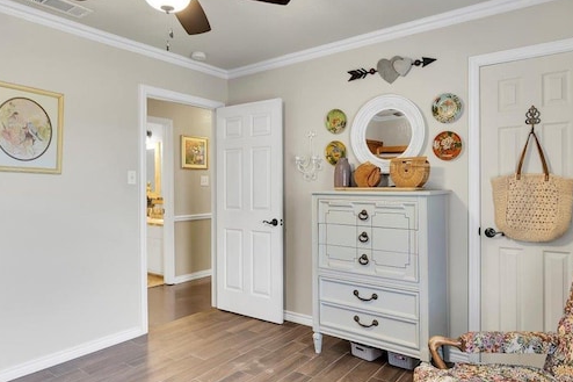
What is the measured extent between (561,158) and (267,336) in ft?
8.34

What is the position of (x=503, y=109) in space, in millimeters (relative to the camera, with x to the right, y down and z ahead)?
(1439, -537, 2712)

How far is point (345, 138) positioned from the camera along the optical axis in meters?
3.50

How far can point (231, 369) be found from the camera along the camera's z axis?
292 cm

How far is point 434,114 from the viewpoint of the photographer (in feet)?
9.86

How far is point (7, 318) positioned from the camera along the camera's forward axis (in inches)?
111

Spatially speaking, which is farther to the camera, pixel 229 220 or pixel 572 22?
pixel 229 220

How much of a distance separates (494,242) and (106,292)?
2.90 metres

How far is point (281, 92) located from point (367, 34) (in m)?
1.00

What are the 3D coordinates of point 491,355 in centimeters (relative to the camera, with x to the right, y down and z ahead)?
(137, 110, 276)

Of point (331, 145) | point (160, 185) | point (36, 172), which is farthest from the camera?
point (160, 185)

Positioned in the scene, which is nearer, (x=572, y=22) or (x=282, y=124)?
(x=572, y=22)

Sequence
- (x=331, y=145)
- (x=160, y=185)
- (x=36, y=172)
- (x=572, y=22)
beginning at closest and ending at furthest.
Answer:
(x=572, y=22) → (x=36, y=172) → (x=331, y=145) → (x=160, y=185)

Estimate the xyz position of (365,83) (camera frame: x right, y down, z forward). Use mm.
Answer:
(646, -875, 3367)

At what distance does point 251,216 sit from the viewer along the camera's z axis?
156 inches

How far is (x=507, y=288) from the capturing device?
2.70m

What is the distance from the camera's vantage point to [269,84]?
4.02m

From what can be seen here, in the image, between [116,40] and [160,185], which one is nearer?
[116,40]

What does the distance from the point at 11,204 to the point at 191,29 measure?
171cm

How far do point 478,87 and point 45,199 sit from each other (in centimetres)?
309

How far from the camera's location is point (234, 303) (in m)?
4.11

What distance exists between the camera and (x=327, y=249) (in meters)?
3.12

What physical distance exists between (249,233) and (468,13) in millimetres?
2551
